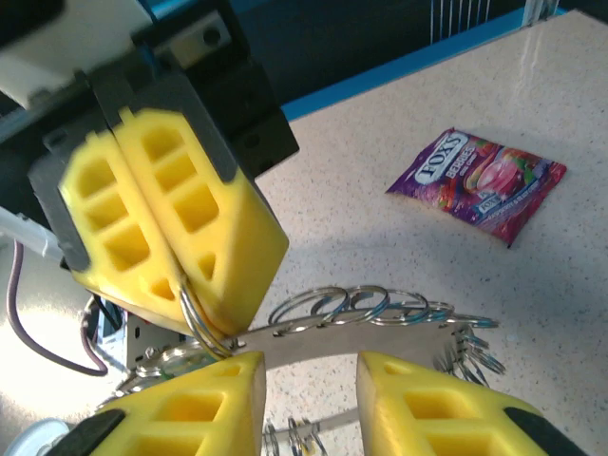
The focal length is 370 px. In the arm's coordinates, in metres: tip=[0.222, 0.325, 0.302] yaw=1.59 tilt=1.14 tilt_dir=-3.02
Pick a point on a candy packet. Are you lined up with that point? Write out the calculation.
Candy packet: pixel (490, 184)
Where the gripper would land, going straight down: below the picture
Offset right in the picture ~ 0.159 m
Offset up in the picture ~ 0.280 m
Picture right, in the arm's axes = (cos(yaw), sin(yaw)) = (cos(1.59), sin(1.59)) = (-0.019, 1.000)
Picture up, in the arm's axes = (-sin(yaw), cos(yaw)) = (-1.000, -0.019)
Move = offset right * picture right + offset up * picture up = 0.159 * (-0.019, 1.000) + 0.280 * (-1.000, -0.019) = (-0.283, 0.154) m
Goal = tip + move = (0.222, 0.325) + (-0.283, 0.154) = (-0.061, 0.479) m
Length of the move = sqrt((-0.283)**2 + 0.154**2) = 0.322 m
Lined up (within 0.02 m)? 0.322 >= 0.02, so no
